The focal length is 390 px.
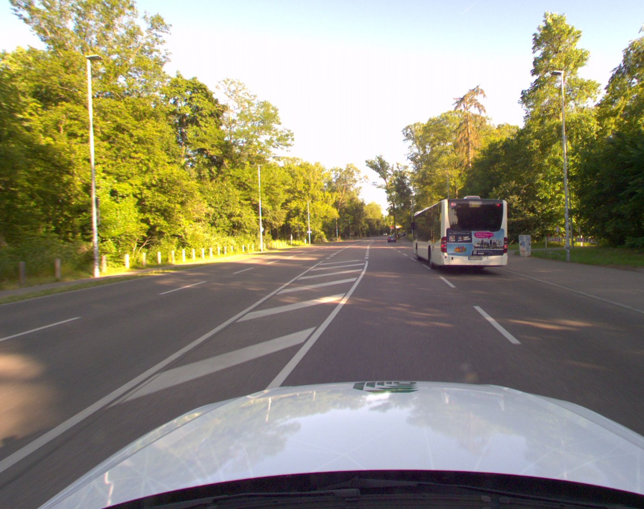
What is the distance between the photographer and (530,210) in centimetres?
4277

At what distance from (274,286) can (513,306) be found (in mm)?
7039

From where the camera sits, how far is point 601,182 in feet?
71.9

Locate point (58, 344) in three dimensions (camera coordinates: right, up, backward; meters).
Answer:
(-3.61, -1.23, -6.13)

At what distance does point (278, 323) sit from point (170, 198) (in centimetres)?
2402

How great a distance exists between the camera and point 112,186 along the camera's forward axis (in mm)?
23428

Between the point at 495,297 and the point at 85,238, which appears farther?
the point at 85,238

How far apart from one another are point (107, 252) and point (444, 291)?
19.5 metres

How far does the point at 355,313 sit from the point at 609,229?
2078 cm

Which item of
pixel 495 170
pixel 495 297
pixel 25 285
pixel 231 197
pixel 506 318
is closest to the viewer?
pixel 506 318

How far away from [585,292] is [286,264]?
15.2 m

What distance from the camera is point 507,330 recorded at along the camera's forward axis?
577 centimetres

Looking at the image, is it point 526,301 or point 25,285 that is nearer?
point 526,301

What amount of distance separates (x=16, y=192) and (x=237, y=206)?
22.8 metres

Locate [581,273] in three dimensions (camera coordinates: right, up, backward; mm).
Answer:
(9723, -732, -13246)

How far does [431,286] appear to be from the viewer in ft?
36.4

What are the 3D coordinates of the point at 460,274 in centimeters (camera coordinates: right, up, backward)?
(528, -74, -1406)

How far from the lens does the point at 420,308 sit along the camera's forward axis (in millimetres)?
7818

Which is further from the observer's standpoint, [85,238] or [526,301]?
[85,238]

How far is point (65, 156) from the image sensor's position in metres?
22.7

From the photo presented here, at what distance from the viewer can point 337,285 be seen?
12.1 m

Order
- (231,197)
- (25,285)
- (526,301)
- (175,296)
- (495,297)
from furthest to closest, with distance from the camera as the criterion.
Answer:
(231,197), (25,285), (175,296), (495,297), (526,301)

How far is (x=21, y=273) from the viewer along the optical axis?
16668 millimetres
